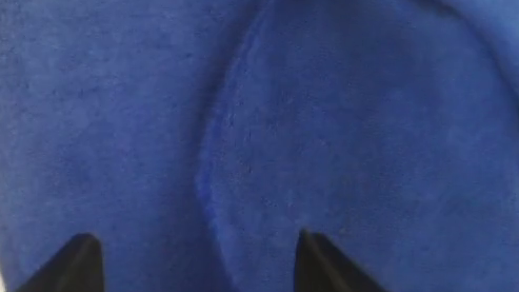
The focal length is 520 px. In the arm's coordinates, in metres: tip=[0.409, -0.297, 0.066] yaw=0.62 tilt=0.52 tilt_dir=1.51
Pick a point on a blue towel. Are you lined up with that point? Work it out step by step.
Blue towel: at (190, 82)
Where the gripper would land: (159, 246)
Gap right in the image: about 0.008 m
Gap up in the image: about 0.048 m
Image right, in the arm's axes = (cos(yaw), sin(yaw)) = (cos(0.62), sin(0.62)) = (0.814, 0.581)
Image up, in the arm's axes = (-sin(yaw), cos(yaw)) = (-0.581, 0.814)
Move = gap right * image right + gap up * image up = 0.008 * (0.814, 0.581) + 0.048 * (-0.581, 0.814) = (-0.021, 0.044) m
Goal = tip + move = (0.409, -0.297) + (-0.021, 0.044) = (0.388, -0.253) m
Length of the move = sqrt((-0.021)^2 + 0.044^2) = 0.049 m
Lined up (within 0.02 m)? 0.049 >= 0.02, so no
